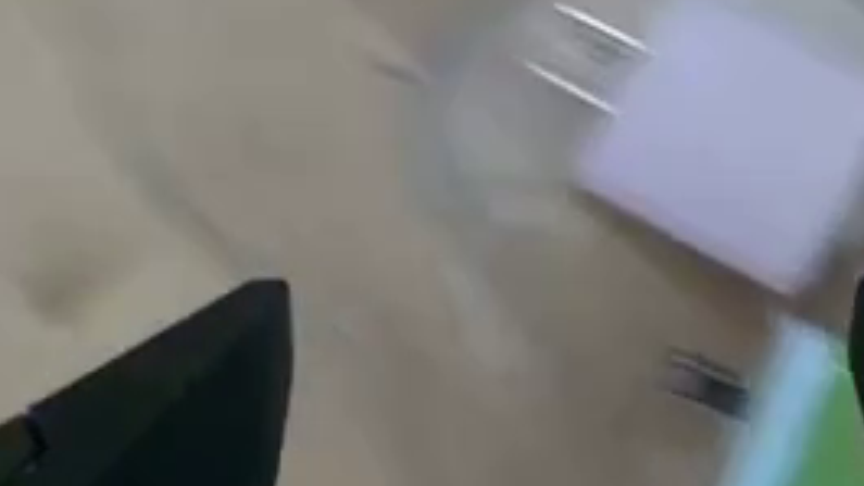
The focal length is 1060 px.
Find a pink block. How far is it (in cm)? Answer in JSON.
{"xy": [731, 151], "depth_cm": 17.8}
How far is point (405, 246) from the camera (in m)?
0.214
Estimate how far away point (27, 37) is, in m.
0.228
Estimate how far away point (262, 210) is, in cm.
21.9
